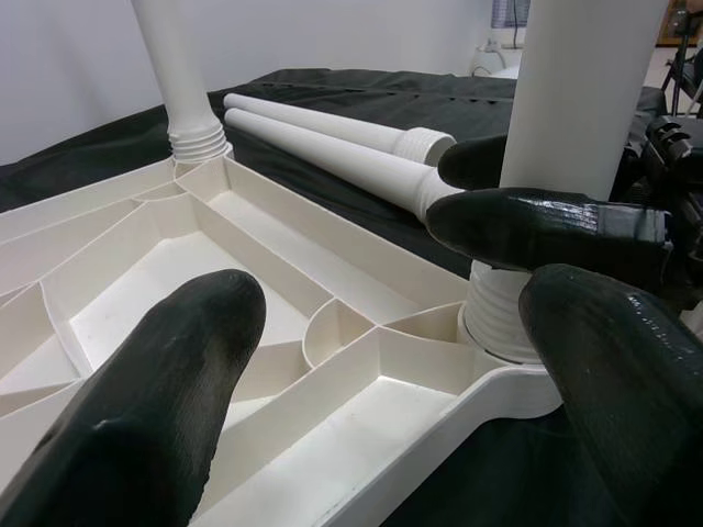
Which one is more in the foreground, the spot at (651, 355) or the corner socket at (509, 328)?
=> spot at (651, 355)
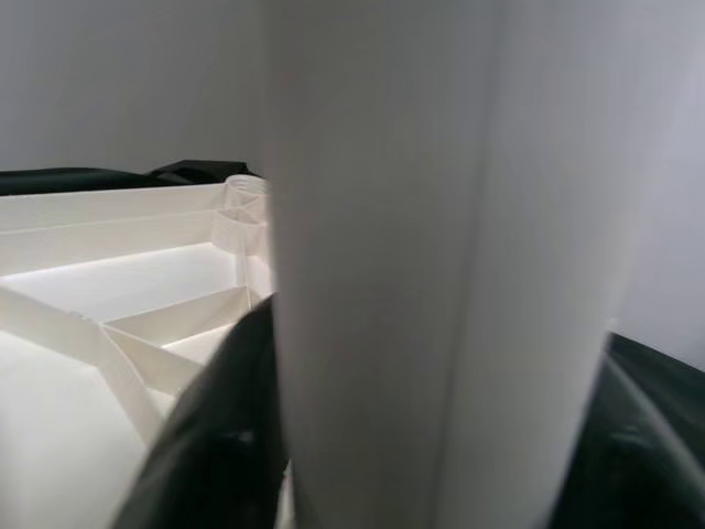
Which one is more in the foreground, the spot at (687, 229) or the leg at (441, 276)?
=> leg at (441, 276)
